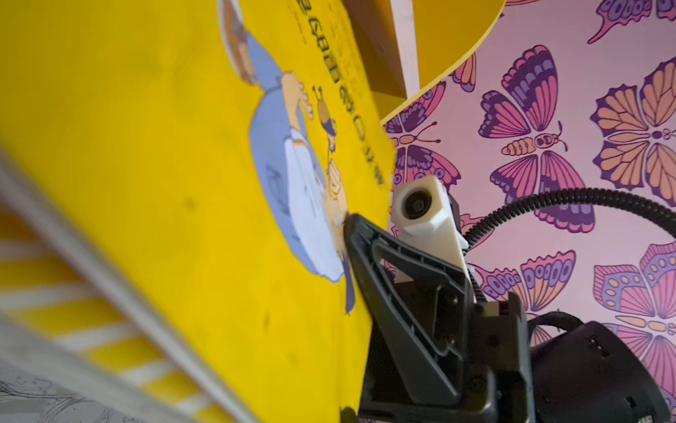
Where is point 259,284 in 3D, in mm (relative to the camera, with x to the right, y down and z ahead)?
(-16, 13, 63)

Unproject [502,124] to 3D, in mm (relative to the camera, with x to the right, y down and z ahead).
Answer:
(300, -148, 656)

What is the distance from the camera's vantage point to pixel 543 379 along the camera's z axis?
0.648 ft

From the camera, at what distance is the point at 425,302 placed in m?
0.165

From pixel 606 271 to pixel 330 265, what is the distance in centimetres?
66.4

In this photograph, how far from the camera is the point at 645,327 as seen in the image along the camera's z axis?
56.6cm

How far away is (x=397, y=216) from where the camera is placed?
23.1 centimetres

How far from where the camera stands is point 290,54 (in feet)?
0.377

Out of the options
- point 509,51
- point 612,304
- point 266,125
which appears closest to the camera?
point 266,125

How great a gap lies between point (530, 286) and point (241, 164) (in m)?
0.670

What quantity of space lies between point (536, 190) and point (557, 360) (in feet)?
1.623

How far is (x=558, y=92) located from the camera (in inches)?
24.99

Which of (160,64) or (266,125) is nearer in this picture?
(160,64)

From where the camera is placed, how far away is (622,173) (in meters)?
0.596

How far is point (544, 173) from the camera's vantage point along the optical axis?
0.628 metres

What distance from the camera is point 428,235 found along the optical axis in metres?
0.222

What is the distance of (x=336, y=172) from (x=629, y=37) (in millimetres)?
723

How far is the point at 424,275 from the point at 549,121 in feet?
1.969

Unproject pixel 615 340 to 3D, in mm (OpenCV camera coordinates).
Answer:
(157, 69, 198)

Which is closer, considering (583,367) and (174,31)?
(174,31)

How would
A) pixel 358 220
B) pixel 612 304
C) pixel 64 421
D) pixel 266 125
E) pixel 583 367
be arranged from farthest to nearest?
pixel 612 304 → pixel 64 421 → pixel 583 367 → pixel 358 220 → pixel 266 125

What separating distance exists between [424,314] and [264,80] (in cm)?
12.3
